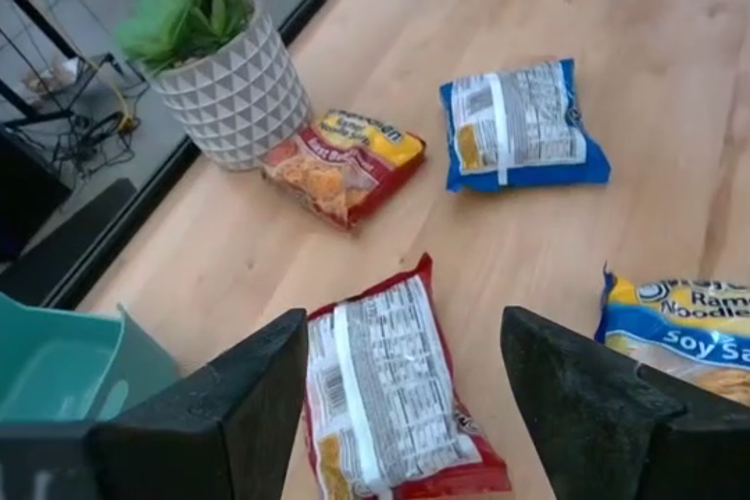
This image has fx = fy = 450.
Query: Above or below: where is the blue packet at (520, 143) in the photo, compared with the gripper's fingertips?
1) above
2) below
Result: 1) above
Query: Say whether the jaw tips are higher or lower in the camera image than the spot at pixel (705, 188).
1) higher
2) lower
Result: 2) lower
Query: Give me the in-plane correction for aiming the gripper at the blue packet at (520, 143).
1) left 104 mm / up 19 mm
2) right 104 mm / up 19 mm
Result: 2) right 104 mm / up 19 mm
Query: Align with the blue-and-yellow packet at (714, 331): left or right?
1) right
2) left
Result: 1) right
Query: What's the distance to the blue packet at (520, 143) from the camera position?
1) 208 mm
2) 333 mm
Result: 2) 333 mm
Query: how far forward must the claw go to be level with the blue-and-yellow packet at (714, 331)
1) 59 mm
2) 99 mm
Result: 2) 99 mm
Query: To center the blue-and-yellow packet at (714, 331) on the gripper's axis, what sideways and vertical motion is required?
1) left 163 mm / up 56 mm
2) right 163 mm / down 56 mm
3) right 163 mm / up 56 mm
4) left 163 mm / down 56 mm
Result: 2) right 163 mm / down 56 mm
